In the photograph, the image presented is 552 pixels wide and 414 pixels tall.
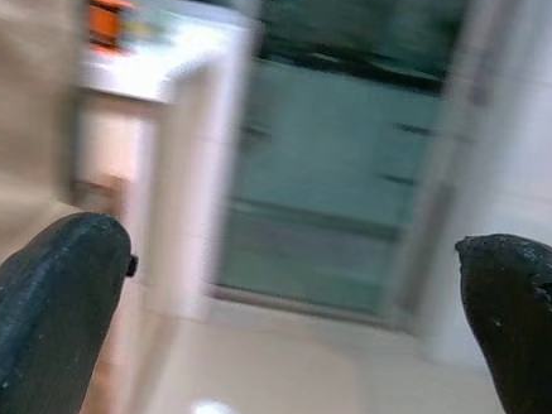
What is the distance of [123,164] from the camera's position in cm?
71.6

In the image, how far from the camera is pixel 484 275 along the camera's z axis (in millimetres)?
90

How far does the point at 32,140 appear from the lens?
426 mm

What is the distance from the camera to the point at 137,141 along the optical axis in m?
0.708

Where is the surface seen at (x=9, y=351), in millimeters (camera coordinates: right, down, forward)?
(-31, 17, 58)

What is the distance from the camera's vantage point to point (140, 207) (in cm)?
75.4

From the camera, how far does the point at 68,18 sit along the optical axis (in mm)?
446

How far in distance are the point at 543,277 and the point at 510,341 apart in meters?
0.014

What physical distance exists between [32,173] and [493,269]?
17.16 inches

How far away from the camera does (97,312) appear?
88 millimetres

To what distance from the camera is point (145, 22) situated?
96.0 centimetres

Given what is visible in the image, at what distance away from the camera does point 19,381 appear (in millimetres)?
60

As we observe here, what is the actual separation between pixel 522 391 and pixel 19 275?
0.255 ft

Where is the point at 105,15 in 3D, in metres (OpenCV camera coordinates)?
(-0.263, -0.294, 0.763)

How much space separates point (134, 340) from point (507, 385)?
874 millimetres

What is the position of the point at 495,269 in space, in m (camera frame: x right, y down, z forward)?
(0.036, 0.010, 0.086)
